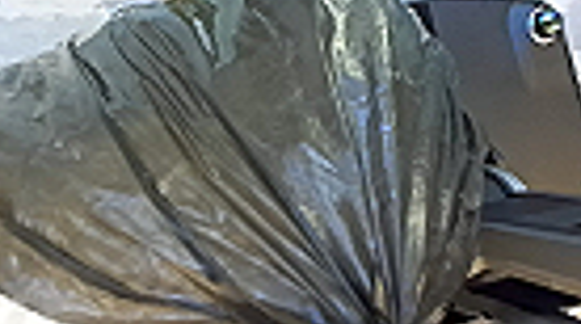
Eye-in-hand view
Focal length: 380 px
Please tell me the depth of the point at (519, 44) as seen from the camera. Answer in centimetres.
54.8 centimetres.

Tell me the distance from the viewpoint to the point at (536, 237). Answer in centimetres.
22.3 centimetres.

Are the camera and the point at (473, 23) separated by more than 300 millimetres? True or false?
True.

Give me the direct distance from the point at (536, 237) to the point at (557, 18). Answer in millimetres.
484 millimetres.

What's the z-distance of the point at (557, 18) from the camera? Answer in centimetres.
55.2 centimetres.

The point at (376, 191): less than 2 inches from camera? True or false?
False.

